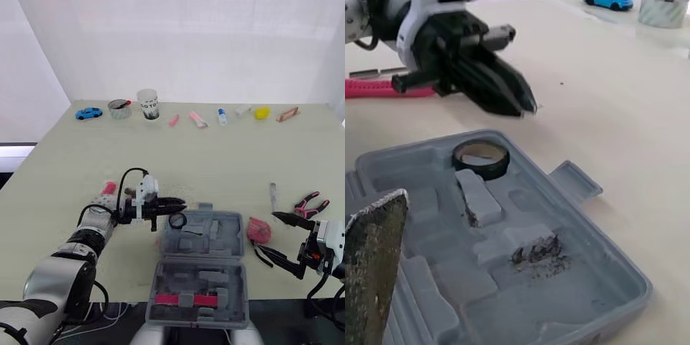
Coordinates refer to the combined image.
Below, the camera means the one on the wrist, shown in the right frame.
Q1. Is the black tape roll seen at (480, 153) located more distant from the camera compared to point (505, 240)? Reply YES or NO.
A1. YES

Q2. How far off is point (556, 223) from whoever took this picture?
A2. 28.6cm

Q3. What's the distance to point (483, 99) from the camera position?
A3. 32.0cm

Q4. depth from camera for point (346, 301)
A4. 6.6cm

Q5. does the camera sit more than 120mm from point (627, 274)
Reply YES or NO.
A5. YES

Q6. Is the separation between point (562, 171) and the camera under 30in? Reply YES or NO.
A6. YES

